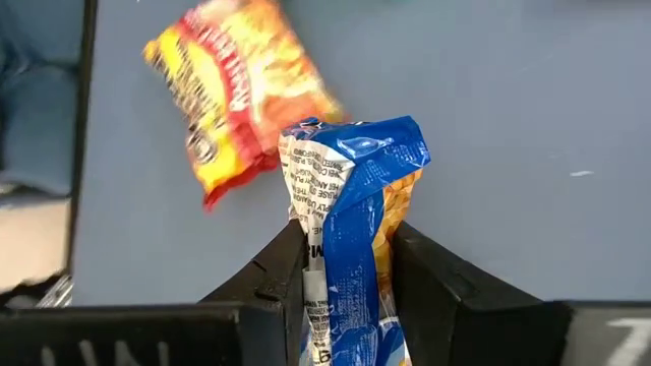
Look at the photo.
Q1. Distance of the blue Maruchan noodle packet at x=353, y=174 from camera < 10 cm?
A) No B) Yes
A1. B

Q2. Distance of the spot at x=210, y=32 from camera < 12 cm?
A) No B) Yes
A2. A

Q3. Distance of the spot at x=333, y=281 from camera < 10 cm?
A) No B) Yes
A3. B

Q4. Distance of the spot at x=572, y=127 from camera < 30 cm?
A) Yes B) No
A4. A

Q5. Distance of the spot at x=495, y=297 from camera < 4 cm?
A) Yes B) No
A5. B

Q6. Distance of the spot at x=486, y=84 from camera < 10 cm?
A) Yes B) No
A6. B

